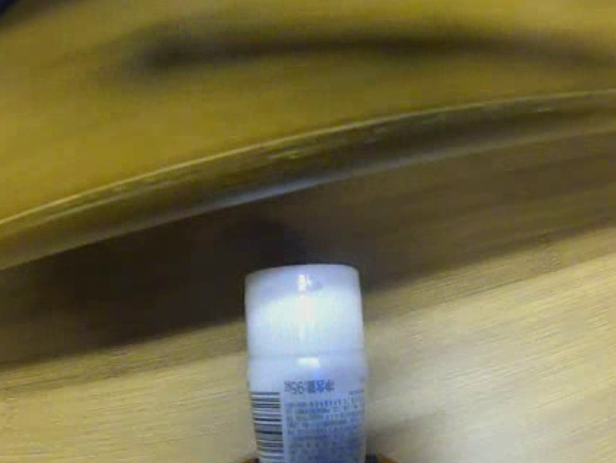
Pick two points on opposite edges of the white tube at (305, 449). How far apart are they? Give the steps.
Physical size ≈ 2.7 cm
Endpoints: (258, 451), (367, 448)
Size in pixels = sqrt((367 - 258)^2 + (451 - 448)^2) = 109 px
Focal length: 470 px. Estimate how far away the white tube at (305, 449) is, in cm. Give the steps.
Distance from the camera = focal length * physical size / size in pixels = 470 * 2.7 / 109 = 11.6 cm
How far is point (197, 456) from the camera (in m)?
0.140
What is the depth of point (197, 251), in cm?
16.5
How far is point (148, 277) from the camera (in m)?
0.162
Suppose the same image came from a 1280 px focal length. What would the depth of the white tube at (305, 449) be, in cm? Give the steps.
Distance from the camera = focal length * physical size / size in pixels = 1280 * 2.7 / 109 = 31.7 cm
